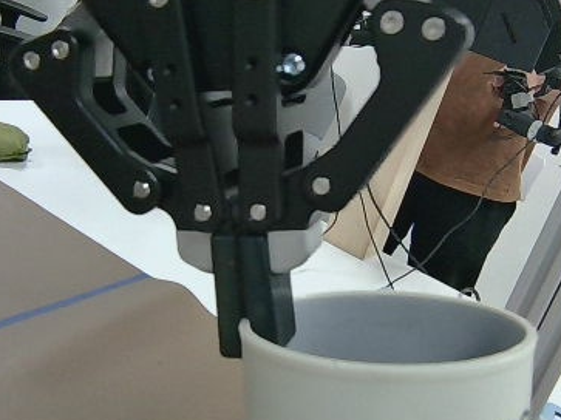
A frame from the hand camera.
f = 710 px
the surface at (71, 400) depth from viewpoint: 23.2 inches.
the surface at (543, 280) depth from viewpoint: 22.1 inches.
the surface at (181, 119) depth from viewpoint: 7.3 inches.
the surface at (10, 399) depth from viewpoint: 22.4 inches.
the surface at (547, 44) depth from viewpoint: 44.6 inches.
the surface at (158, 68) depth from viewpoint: 7.3 inches.
